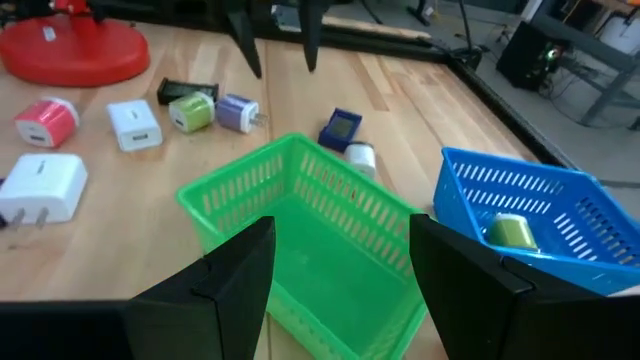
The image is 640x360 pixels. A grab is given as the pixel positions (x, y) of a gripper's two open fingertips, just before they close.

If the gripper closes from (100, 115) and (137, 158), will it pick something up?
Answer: Yes

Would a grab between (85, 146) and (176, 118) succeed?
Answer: No

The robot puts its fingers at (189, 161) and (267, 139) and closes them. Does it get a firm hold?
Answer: No

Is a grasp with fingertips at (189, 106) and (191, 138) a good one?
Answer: Yes

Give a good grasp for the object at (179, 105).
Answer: [[217, 135], [282, 116]]

